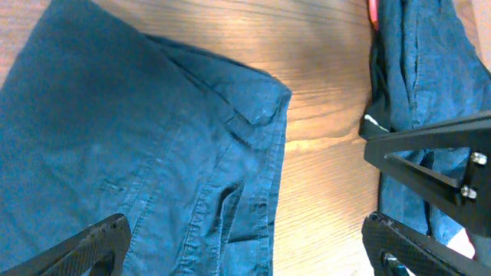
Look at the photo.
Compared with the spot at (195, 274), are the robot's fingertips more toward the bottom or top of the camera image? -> top
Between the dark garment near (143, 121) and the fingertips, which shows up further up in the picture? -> the dark garment near (143, 121)
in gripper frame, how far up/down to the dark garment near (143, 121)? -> down by 25 mm
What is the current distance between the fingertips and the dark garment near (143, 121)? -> approximately 200 mm
